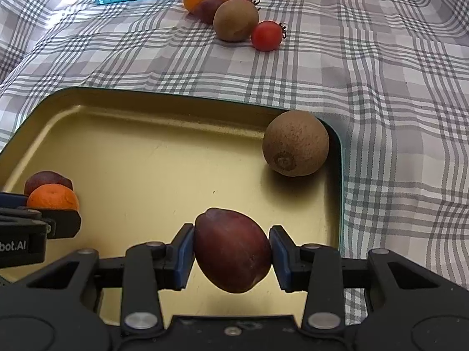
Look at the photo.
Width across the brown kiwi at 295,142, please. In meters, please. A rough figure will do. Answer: about 0.05 m
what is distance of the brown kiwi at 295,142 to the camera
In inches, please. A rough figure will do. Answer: about 9 in
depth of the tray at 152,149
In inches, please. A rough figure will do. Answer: about 11 in
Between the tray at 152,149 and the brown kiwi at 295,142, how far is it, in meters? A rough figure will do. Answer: about 0.13 m
